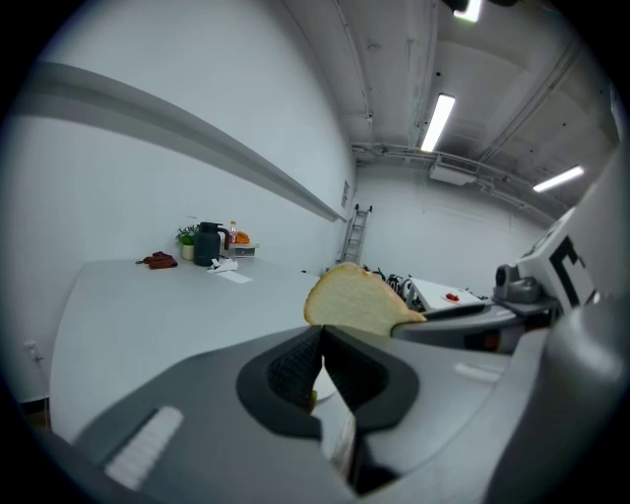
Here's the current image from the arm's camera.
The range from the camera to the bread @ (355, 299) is 0.5 feet.
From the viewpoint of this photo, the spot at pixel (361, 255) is 11.2 feet away.
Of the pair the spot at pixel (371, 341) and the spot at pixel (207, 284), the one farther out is the spot at pixel (207, 284).
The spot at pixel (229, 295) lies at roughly 1.4 feet from the camera.
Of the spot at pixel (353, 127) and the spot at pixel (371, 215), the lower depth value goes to the spot at pixel (353, 127).
